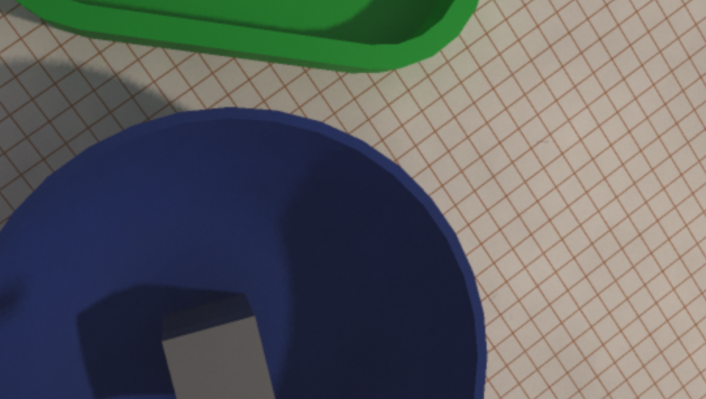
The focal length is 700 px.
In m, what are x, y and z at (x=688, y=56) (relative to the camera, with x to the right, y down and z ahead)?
(0.121, -0.052, 0.269)

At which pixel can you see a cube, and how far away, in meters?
[217, 361], 0.204 meters

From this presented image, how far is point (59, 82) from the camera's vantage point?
0.214m

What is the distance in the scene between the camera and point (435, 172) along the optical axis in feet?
0.818

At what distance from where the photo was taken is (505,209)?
0.257 meters

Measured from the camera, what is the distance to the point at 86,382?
21.6cm

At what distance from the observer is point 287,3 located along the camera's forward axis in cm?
22.7

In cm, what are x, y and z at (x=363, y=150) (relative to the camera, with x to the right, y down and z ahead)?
(0.3, -1.3, 19.3)

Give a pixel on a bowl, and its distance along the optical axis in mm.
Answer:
(201, 236), 226 mm

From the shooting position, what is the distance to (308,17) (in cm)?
22.9

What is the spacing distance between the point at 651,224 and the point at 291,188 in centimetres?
14.0

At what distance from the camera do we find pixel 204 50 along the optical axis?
214 mm

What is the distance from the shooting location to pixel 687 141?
273mm
